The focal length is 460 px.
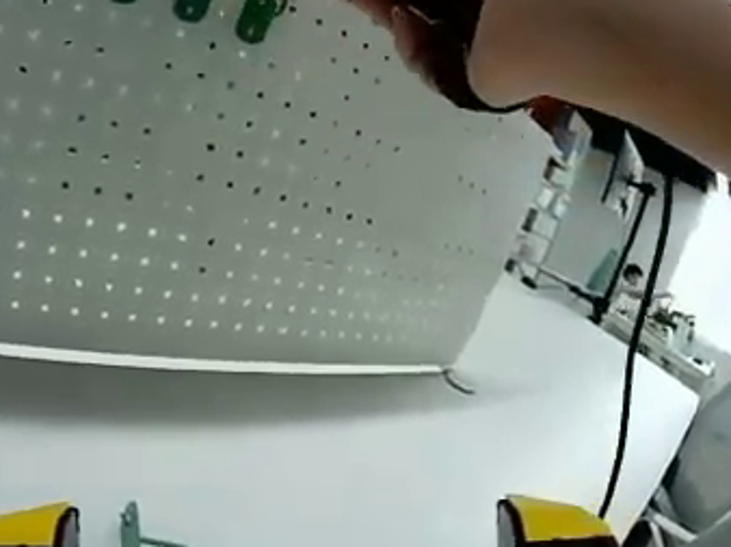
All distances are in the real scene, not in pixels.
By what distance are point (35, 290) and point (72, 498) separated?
0.169 m

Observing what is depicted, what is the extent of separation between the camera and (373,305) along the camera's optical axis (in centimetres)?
51.1

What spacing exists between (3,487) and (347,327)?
0.377 m

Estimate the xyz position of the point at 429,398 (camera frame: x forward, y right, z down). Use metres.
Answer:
(0.556, 0.083, 0.155)

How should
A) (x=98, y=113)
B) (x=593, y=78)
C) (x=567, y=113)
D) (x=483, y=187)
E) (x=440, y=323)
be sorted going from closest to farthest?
1. (x=593, y=78)
2. (x=98, y=113)
3. (x=483, y=187)
4. (x=440, y=323)
5. (x=567, y=113)

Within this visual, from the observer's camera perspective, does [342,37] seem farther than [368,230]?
No

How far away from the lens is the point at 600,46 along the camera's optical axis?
120mm

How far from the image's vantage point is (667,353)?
270.5 cm

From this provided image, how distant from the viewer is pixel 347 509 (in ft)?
1.037

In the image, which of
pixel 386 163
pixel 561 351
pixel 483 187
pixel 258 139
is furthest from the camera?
pixel 561 351

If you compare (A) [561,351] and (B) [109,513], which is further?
(A) [561,351]

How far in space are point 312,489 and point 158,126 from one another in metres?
0.299

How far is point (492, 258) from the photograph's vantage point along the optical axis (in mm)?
608

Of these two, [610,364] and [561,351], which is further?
[610,364]

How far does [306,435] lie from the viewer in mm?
386

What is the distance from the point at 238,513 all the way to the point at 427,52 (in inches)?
11.66

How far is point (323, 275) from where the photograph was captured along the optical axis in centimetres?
45.2

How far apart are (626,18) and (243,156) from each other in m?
0.303

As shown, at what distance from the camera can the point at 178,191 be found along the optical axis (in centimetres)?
33.2

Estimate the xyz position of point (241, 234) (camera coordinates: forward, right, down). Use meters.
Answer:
(0.380, -0.105, -0.034)

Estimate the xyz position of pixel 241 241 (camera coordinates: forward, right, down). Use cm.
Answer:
(38.3, -10.6, -2.8)

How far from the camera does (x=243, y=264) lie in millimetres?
394

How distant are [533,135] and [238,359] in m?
0.458
